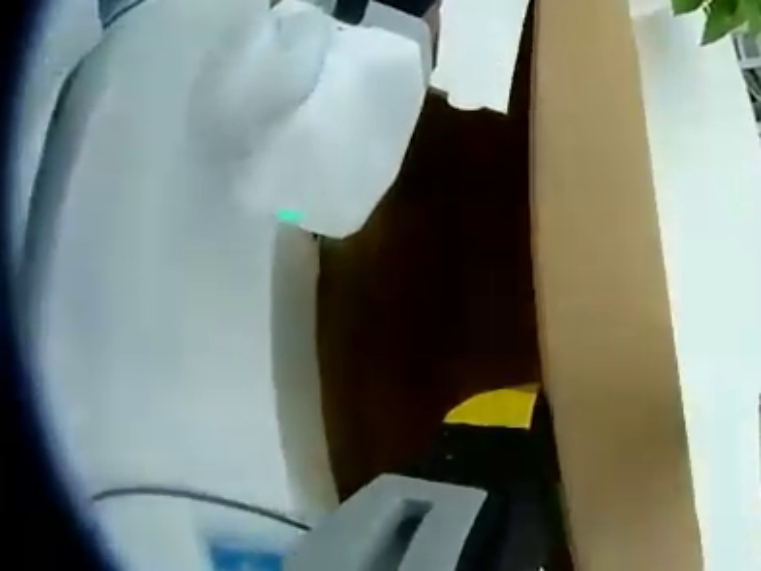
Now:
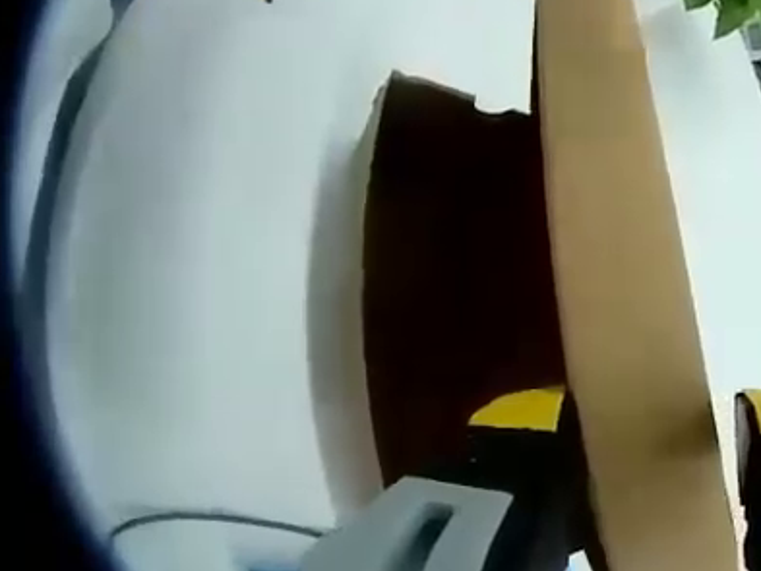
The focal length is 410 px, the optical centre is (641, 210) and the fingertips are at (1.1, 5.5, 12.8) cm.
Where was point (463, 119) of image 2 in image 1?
[437, 113]
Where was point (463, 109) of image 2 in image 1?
[436, 104]
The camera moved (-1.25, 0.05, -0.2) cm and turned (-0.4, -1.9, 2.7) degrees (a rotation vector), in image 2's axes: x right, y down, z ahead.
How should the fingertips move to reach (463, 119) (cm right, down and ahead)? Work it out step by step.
In image 1: (437, 113)
Lens distortion: too large to triangulate
Depth by eye ~ 24.2 cm
Right of the camera ~ -11.4 cm
Down from the camera ~ -5.9 cm
Offset = (right, down, depth) - fingertips = (-11.4, -5.9, 24.2) - (1.1, 5.5, 12.8) = (-12.5, -11.4, 11.4) cm
Between the fingers? no
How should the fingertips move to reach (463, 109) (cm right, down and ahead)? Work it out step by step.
In image 1: (436, 104)
Lens distortion: too large to triangulate
Depth by eye ~ 23.8 cm
Right of the camera ~ -11.3 cm
Down from the camera ~ -6.5 cm
Offset = (right, down, depth) - fingertips = (-11.3, -6.5, 23.8) - (1.1, 5.5, 12.8) = (-12.4, -12.0, 11.0) cm
Between the fingers? no
